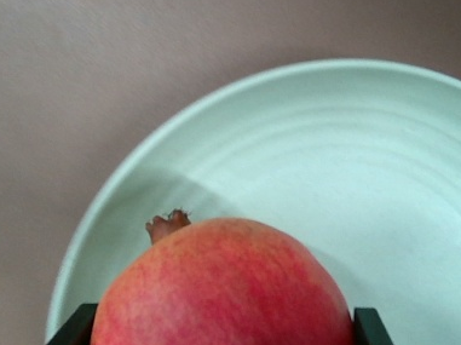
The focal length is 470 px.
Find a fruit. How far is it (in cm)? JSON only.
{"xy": [225, 332], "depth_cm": 11.4}
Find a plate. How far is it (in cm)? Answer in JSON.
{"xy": [454, 223], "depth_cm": 20.0}
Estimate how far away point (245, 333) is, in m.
0.115
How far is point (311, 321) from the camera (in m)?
0.124
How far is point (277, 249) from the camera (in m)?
0.135
